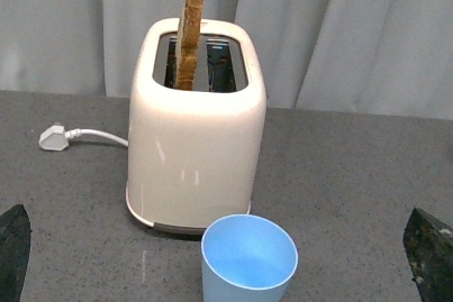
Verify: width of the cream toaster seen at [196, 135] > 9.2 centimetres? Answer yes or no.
yes

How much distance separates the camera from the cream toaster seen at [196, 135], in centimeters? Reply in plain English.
The depth is 40.2 centimetres.

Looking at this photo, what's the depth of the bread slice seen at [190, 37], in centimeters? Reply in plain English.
About 38.8 centimetres.

